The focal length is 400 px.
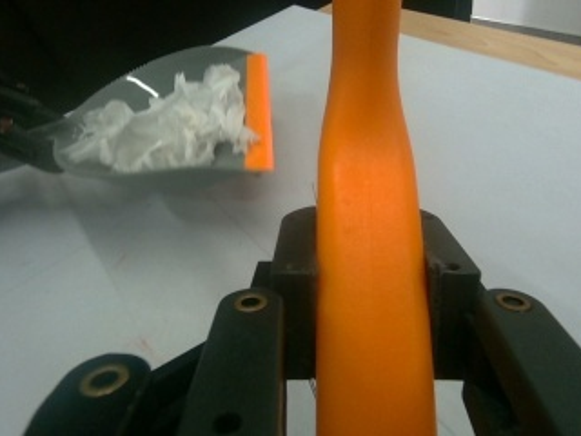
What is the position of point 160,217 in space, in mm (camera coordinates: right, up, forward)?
(-102, 1, 321)

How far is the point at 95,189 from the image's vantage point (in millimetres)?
367

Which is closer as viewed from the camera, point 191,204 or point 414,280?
point 414,280

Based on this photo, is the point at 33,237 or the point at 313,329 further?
the point at 33,237

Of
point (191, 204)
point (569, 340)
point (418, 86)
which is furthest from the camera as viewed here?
point (418, 86)

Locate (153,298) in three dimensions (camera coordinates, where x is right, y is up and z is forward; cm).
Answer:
(-8.9, -5.3, 26.4)

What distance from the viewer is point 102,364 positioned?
6.2cm

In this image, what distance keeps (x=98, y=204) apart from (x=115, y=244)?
0.060 meters

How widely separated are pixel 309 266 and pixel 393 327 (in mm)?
20

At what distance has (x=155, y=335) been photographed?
0.804 ft

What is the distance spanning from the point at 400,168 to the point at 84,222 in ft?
1.037

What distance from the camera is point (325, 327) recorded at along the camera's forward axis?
0.250ft

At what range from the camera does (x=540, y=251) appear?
0.222 m

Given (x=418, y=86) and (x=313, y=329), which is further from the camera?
(x=418, y=86)

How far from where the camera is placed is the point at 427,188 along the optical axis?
0.910ft

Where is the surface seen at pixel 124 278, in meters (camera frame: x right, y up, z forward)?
(-0.114, -0.042, 0.283)

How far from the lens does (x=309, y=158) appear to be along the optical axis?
33.0 centimetres

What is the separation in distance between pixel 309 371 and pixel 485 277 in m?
0.177

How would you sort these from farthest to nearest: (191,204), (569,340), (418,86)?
(418,86)
(191,204)
(569,340)

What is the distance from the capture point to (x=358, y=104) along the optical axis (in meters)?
0.092

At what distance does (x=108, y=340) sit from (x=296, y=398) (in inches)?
4.99

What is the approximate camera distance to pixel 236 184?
0.327 metres

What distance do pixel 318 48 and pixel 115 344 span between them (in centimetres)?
38.3
